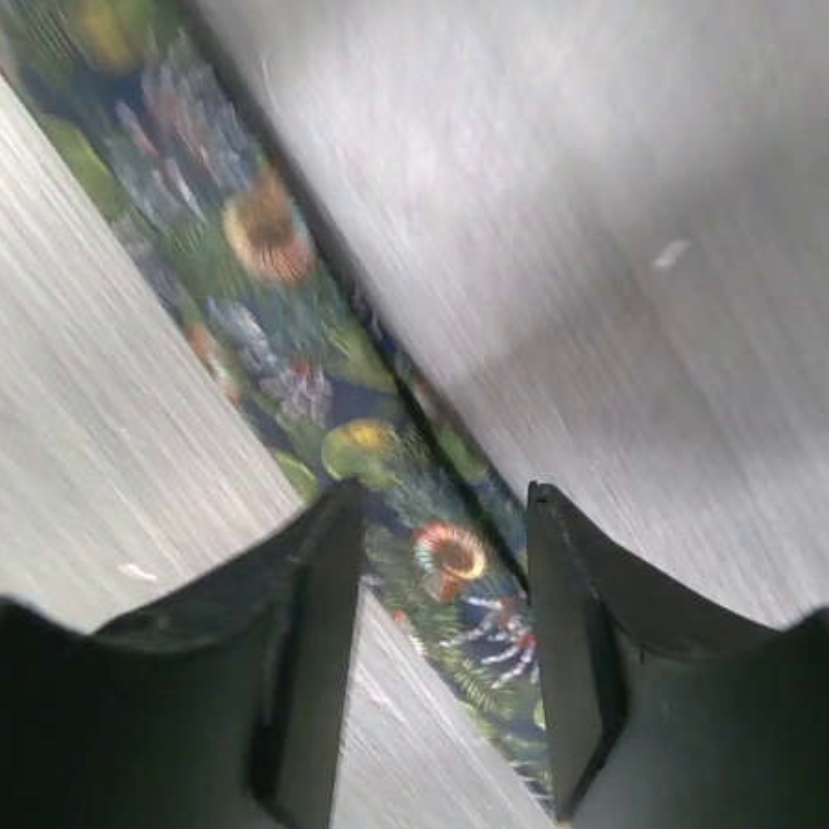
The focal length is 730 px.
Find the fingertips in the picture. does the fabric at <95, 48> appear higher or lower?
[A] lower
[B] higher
[B] higher
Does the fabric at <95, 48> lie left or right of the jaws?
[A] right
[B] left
[B] left
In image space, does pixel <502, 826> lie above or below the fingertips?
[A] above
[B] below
[B] below
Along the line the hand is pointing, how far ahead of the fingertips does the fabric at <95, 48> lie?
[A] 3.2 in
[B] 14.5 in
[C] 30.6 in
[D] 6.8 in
[A] 3.2 in
